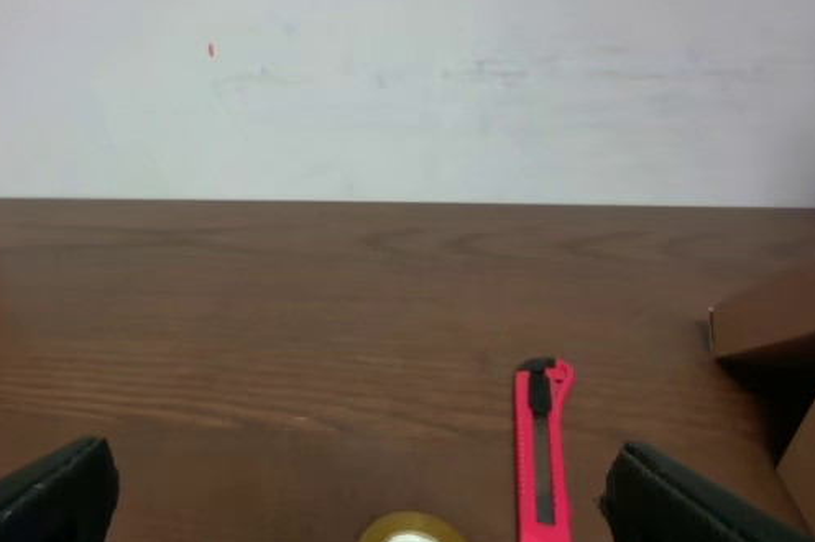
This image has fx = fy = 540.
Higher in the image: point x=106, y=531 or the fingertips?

the fingertips

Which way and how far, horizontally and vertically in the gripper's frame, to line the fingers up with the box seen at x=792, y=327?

right by 23.0cm, down by 7.3cm

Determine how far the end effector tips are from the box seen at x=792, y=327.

29.5cm

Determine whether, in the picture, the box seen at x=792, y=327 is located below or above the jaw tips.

above

